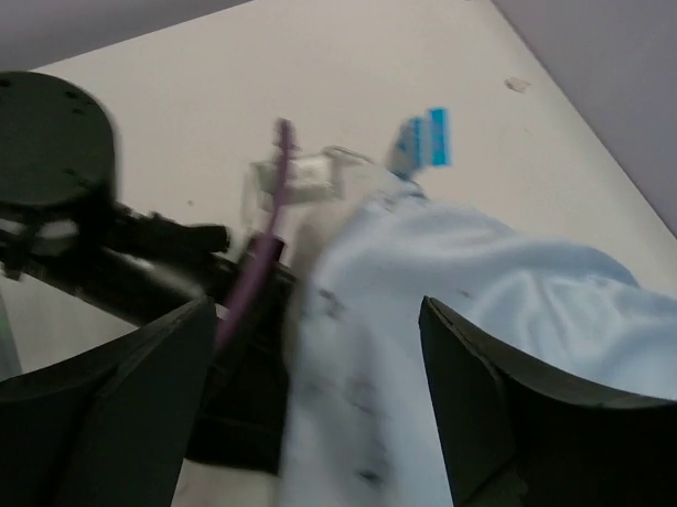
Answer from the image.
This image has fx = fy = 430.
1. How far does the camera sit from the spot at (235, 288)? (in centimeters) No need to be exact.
23cm.
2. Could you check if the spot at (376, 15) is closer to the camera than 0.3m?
No.
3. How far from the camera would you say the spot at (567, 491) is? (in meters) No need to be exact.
0.06m.
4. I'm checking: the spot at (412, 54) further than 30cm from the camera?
Yes.
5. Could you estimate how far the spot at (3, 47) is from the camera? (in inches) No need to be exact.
20in.
